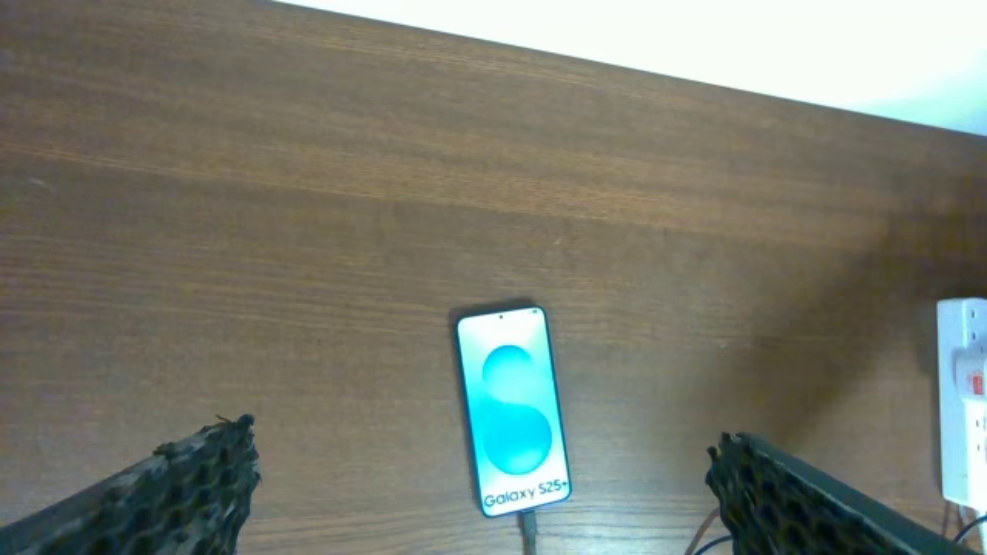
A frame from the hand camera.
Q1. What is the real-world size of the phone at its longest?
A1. 15.4 centimeters

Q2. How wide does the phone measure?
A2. 7.3 centimeters

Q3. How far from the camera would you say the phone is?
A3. 39.7 centimeters

